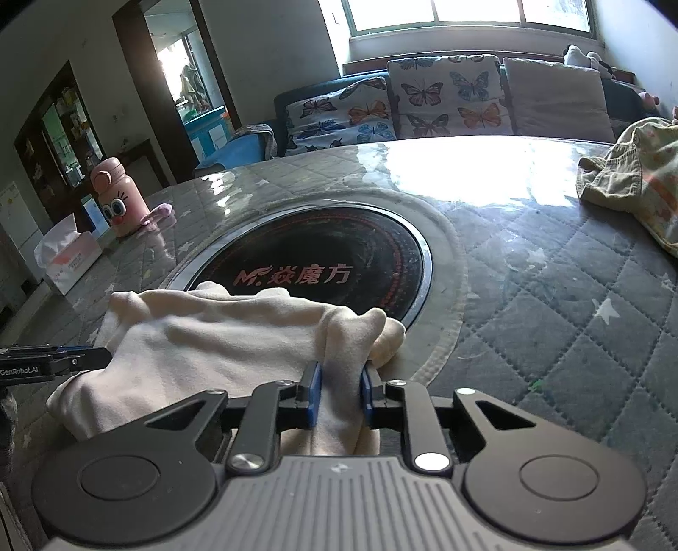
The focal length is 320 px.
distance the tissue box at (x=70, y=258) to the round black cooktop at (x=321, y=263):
19.3 inches
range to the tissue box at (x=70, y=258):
16.2 inches
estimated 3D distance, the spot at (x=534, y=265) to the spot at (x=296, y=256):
8.2 inches
